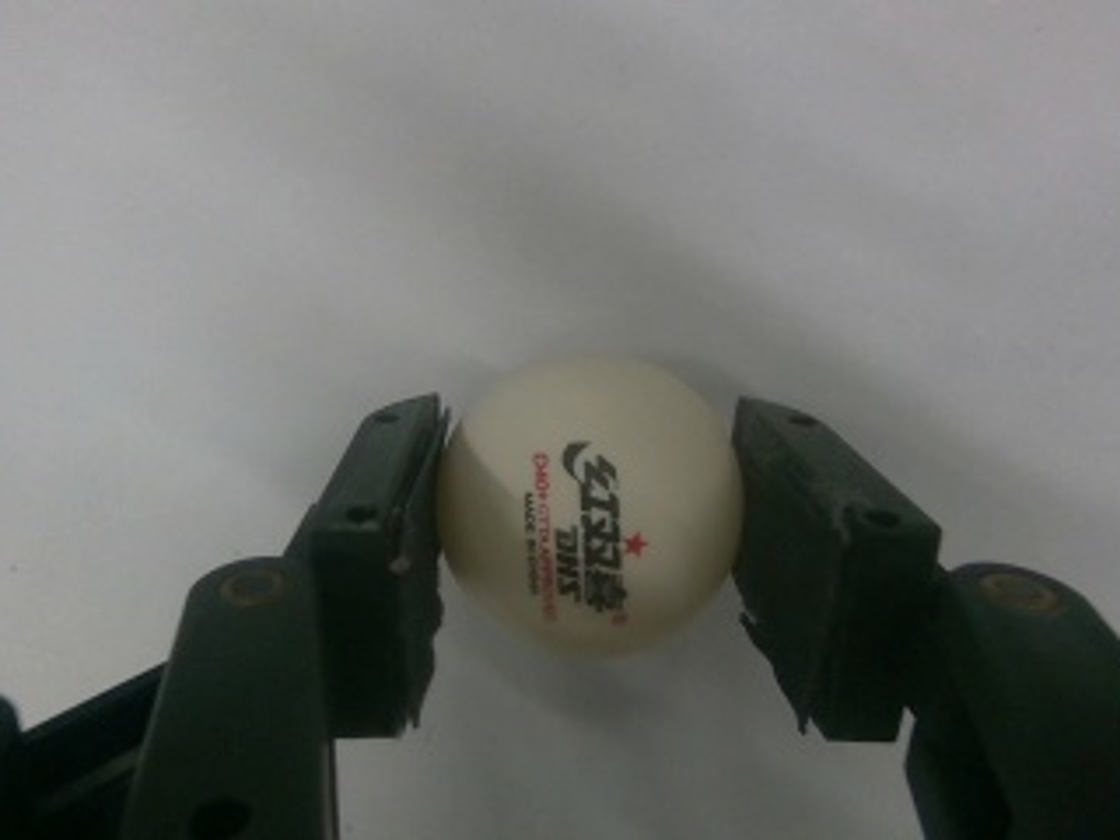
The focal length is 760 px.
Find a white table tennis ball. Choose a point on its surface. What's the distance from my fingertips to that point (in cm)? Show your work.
Where the fingertips would meet: pixel (569, 463), depth ≈ 11.2 cm
White table tennis ball: pixel (589, 488), depth ≈ 7.3 cm
Ahead = object depth - fingertip depth = 7.3 - 11.2 = -3.9 cm
Right of the fingertips ≈ -0.1 cm
Down from the fingertips ≈ 0.0 cm
Distance = √(ahead² + right² + down²) = √((-3.9)² + (-0.1)² + 0.0²) = 3.9 cm
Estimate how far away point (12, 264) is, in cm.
12.9
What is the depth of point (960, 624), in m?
0.063
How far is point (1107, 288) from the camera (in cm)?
13.1
